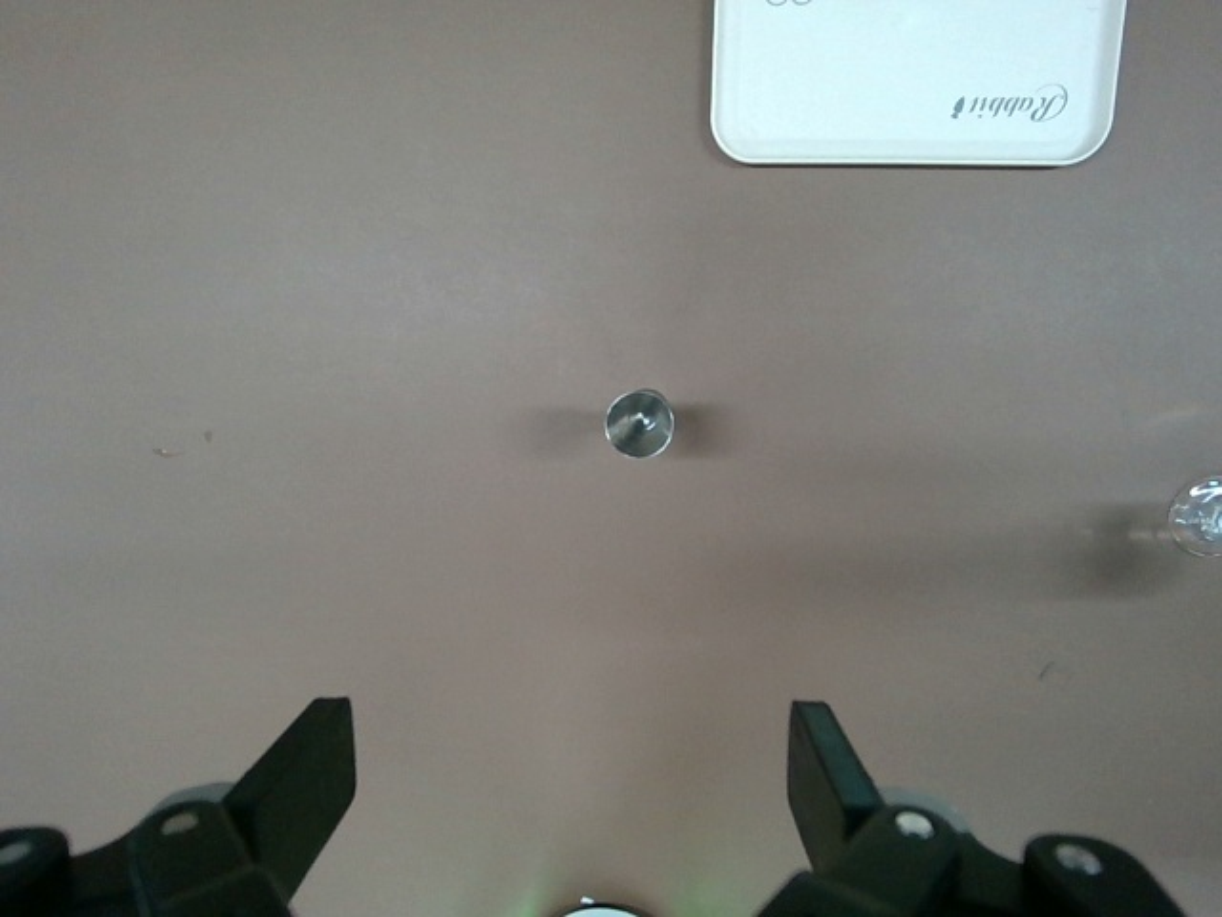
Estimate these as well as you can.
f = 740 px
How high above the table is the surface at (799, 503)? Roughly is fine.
roughly 0 cm
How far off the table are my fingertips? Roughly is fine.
roughly 48 cm
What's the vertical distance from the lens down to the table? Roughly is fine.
roughly 63 cm
